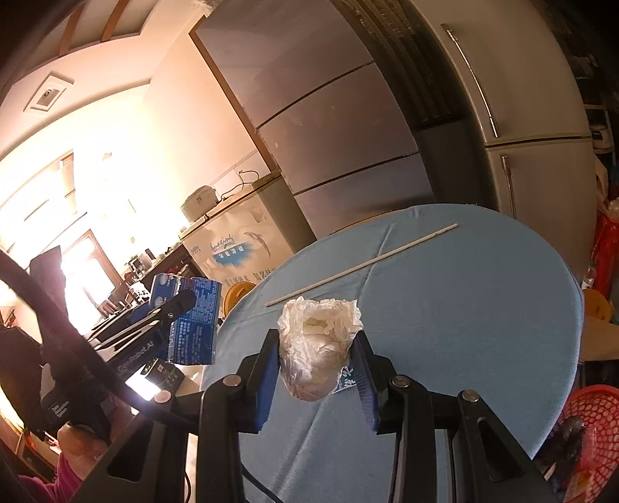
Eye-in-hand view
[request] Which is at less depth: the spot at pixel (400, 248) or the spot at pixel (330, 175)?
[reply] spot at pixel (400, 248)
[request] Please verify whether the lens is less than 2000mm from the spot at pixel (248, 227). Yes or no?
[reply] Yes
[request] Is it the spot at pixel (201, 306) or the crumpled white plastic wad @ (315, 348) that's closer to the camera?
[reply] crumpled white plastic wad @ (315, 348)
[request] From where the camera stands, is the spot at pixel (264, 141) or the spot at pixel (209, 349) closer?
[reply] spot at pixel (209, 349)
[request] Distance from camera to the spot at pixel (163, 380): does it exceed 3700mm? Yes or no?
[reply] No
